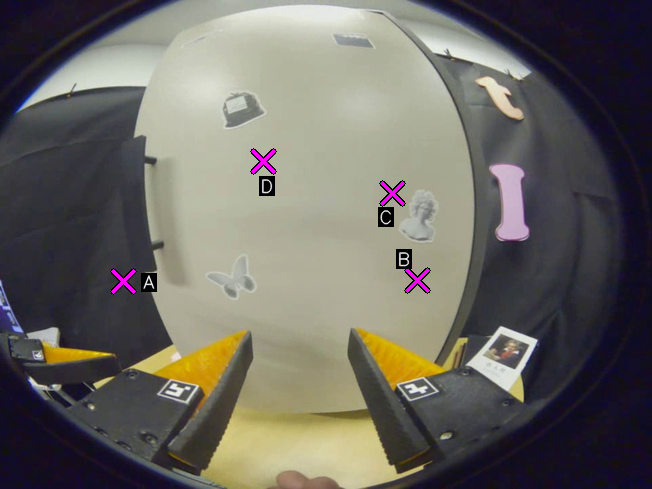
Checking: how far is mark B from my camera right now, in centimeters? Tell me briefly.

18.1 centimetres from the camera.

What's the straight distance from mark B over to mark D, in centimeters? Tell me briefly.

I'd say 17.3 centimetres.

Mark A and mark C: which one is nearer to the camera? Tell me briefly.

I'd say mark C.

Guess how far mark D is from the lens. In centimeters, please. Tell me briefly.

It's roughly 16.1 centimetres from the lens.

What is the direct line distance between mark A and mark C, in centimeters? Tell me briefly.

Roughly 98.5 centimetres in a straight line.

